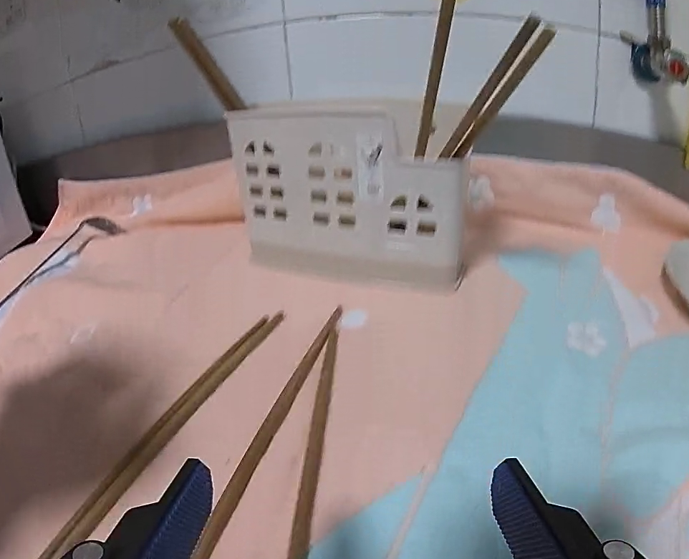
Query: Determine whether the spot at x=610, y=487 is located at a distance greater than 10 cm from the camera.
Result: yes
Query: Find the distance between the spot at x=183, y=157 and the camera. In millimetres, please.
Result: about 509 mm
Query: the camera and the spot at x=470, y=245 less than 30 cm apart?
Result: no
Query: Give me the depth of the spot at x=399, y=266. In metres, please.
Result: about 0.346 m
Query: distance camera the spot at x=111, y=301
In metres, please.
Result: about 0.368 m
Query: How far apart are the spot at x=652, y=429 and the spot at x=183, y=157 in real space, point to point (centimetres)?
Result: about 54.2 cm
